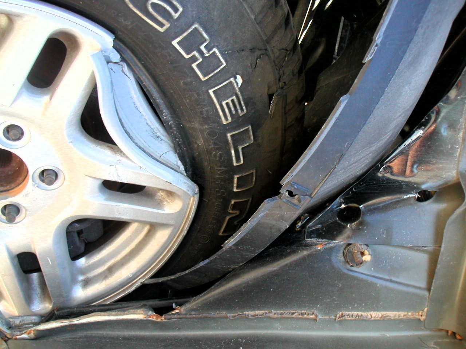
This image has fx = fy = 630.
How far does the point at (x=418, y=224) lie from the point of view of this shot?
758 millimeters.

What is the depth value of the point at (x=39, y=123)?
728 millimeters.

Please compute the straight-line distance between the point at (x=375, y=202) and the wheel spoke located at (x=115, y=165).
322 millimeters.

